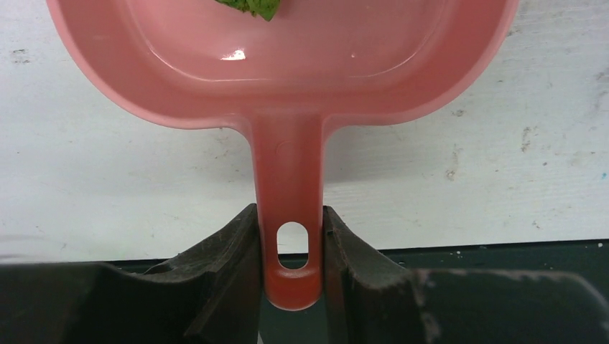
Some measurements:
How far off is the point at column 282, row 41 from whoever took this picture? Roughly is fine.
Somewhere near 5 in.
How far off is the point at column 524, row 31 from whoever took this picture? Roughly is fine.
Somewhere near 5 in.
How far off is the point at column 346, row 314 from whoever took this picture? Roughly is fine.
Somewhere near 3 in.
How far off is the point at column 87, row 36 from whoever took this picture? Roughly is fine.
Somewhere near 4 in.
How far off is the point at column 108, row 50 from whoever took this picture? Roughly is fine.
Somewhere near 4 in.
